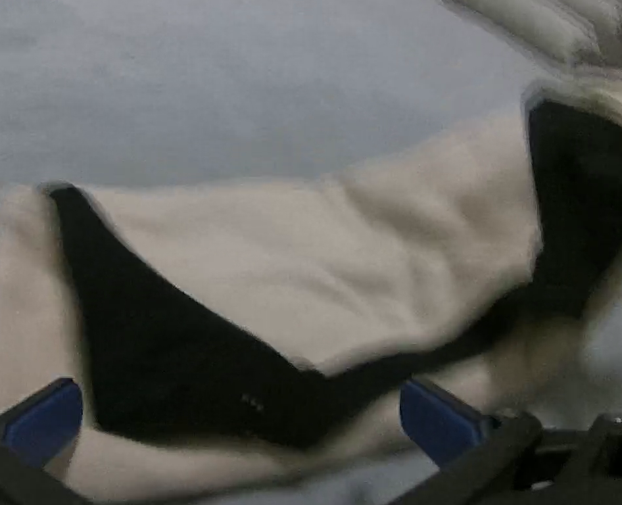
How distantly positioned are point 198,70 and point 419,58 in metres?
0.378

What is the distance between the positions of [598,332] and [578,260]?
0.128 m

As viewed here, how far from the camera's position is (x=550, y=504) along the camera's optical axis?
0.062 meters

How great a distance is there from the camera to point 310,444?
0.582 feet

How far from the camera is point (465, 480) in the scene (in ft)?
0.242

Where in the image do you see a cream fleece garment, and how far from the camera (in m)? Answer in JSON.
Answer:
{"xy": [296, 263], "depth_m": 0.237}

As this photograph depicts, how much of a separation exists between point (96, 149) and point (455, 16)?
1142mm

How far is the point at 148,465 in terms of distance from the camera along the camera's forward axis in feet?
0.518

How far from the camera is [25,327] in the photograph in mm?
180

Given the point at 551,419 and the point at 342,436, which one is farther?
the point at 551,419

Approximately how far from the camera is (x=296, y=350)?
203 mm

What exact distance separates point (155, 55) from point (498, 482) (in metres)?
0.500

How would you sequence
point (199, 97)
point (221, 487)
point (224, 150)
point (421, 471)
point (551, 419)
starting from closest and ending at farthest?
point (221, 487), point (421, 471), point (551, 419), point (224, 150), point (199, 97)

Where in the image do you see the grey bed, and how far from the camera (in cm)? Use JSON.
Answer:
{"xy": [164, 77], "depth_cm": 42.0}

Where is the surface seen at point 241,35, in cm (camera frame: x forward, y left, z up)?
(57.3, 8.1, 27.5)

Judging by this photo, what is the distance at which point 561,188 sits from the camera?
0.210 meters

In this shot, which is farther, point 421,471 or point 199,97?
point 199,97

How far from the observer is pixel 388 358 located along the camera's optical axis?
0.208 m

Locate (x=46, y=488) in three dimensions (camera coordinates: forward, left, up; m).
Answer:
(0.062, 0.040, -0.037)
